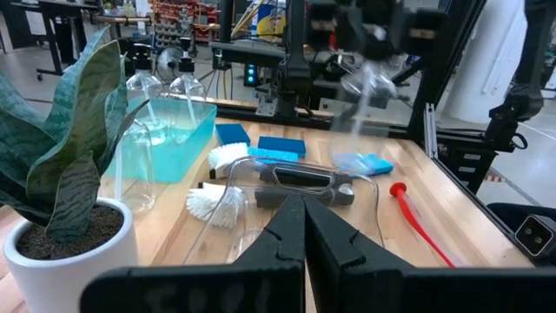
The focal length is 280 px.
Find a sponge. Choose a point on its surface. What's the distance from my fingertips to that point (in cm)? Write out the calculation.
Where the fingertips would meet: pixel (306, 208), depth ≈ 11.0 cm
Sponge: pixel (230, 131), depth ≈ 65.1 cm
Forward = object depth - fingertip depth = 65.1 - 11.0 = 54.1 cm
Right of the fingertips ≈ -12.5 cm
Down from the fingertips ≈ -8.2 cm
Straight-line distance = √(forward² + right² + down²) = √(54.1² + (-12.5)² + (-8.2)²) = 56.1 cm
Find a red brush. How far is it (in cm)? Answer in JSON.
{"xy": [398, 188], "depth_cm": 51.3}
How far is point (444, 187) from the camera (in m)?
0.550
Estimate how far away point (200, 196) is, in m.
0.447
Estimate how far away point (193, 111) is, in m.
0.560
